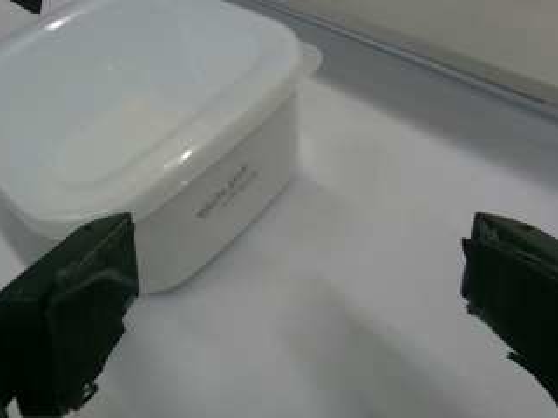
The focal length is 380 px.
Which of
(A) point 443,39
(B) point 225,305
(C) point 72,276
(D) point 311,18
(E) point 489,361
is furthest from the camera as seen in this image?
(D) point 311,18

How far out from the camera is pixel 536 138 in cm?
17.9

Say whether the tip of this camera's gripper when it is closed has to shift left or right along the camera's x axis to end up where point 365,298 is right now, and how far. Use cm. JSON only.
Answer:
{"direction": "right", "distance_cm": 2.7}

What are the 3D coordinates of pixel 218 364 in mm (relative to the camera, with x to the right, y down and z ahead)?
(-22, 57, 137)

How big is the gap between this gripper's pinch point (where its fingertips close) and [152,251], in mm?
54

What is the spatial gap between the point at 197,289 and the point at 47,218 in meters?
0.069

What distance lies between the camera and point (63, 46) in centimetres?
15.7

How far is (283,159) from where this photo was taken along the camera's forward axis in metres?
0.164

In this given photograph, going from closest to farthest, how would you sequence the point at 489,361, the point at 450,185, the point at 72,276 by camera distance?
the point at 72,276 → the point at 489,361 → the point at 450,185

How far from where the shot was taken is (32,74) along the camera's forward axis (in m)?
0.150

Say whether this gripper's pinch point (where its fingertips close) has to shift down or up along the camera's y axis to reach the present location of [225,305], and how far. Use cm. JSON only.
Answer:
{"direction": "down", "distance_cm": 3.2}

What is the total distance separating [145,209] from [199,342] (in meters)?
0.062

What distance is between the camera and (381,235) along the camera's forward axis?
0.160m

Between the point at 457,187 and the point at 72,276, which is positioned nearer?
the point at 72,276

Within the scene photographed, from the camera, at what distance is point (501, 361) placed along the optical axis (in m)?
0.129

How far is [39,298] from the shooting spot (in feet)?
0.190

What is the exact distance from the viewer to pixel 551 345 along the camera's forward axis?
0.070 m

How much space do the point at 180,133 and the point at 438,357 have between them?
11.4cm

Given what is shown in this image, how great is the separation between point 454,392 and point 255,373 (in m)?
0.066

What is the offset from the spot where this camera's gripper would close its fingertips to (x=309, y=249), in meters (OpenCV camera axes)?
(0.007, 0.011, 0.047)

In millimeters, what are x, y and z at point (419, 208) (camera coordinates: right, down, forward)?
(61, 0, 166)

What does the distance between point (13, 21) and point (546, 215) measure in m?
0.394

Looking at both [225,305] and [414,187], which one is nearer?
[225,305]

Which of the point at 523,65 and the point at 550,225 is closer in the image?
the point at 550,225

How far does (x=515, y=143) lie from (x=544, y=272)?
13.2 cm

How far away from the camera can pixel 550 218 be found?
15.6cm

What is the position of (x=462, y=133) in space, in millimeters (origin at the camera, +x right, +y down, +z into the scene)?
(89, -37, 187)
